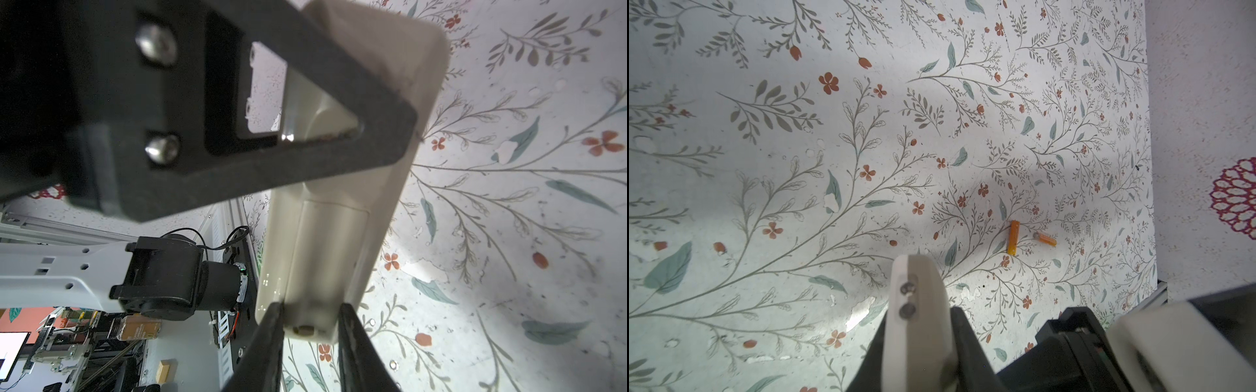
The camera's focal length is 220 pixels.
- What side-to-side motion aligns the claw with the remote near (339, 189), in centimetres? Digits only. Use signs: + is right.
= 1.1
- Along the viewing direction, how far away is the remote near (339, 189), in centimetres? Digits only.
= 7.4
